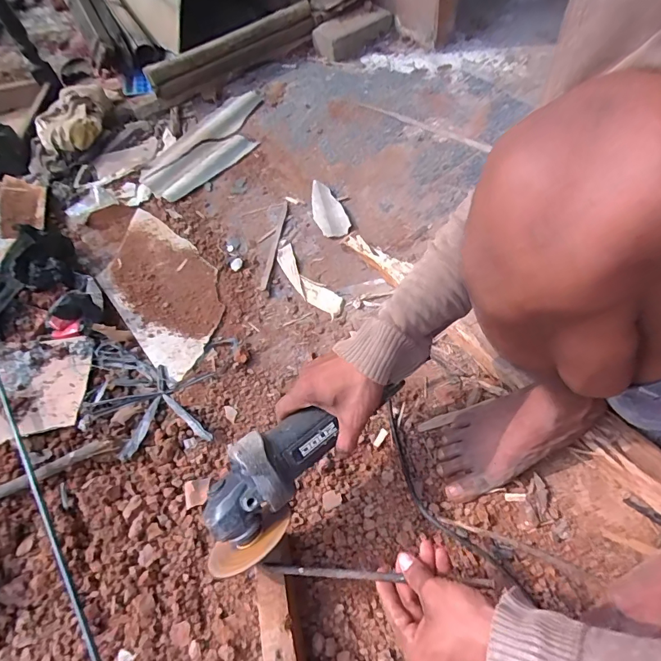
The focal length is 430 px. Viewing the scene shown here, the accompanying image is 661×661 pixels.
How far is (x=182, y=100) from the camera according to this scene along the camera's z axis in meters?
1.09

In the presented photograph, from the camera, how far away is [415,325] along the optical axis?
0.44 m

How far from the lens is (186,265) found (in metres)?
0.81

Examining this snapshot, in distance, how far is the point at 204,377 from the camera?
2.174ft

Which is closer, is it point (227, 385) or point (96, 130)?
point (227, 385)

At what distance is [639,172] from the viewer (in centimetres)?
15.8

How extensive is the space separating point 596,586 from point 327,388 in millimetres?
375

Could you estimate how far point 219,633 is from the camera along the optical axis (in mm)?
469

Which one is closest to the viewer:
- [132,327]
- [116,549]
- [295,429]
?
[295,429]

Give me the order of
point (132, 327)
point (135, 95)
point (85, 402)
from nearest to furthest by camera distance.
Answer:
point (85, 402)
point (132, 327)
point (135, 95)

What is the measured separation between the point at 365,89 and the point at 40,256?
818mm

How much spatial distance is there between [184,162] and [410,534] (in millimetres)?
873

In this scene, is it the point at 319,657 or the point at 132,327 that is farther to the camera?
the point at 132,327

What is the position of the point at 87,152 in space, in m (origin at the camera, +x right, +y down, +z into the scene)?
(-0.549, -0.403, 0.962)

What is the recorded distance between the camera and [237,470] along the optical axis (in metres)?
0.42

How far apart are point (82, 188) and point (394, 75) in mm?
794

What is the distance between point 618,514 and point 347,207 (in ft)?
2.17

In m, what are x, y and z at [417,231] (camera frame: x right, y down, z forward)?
(0.163, -0.186, 0.800)

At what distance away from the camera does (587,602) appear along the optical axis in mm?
465

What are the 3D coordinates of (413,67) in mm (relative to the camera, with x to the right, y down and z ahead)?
(211, -664, 1075)

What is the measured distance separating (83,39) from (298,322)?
1246 mm

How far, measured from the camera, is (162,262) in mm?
806

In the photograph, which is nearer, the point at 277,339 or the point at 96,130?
the point at 277,339
